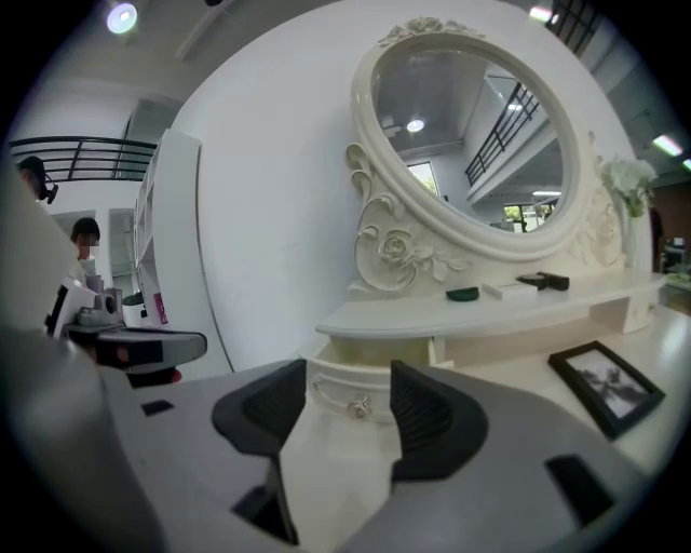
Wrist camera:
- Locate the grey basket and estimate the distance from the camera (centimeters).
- I'd need a view that shows the grey basket, and this one doesn't.
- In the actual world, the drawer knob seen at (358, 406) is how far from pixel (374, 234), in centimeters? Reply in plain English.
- Around 27.0 centimeters.
